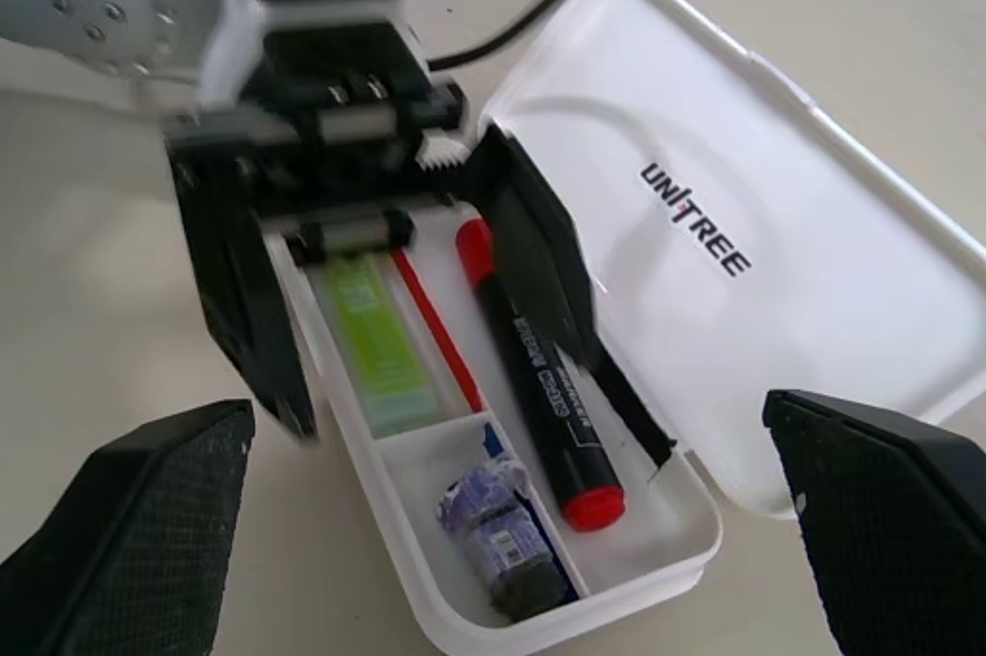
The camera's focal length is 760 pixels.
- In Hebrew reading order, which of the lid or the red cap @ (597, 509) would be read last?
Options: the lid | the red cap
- the red cap
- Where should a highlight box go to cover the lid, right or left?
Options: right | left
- right
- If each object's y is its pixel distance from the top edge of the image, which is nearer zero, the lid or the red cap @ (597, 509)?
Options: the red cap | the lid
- the lid
